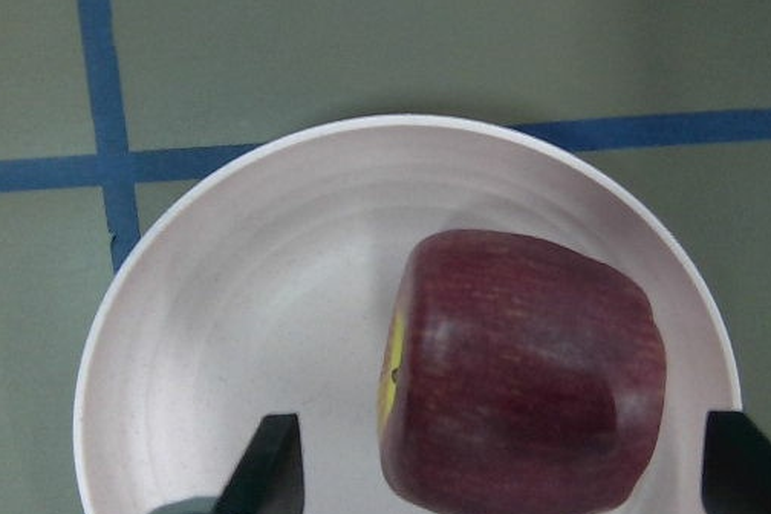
A puck slides from the bowl at pixel column 245, row 312 horizontally toward the right border of the image. Will it go over the image's central vertical line?
Answer:
yes
If the wrist turned the camera away from the bowl at pixel column 245, row 312, would it be turning left or right?
Answer:
right
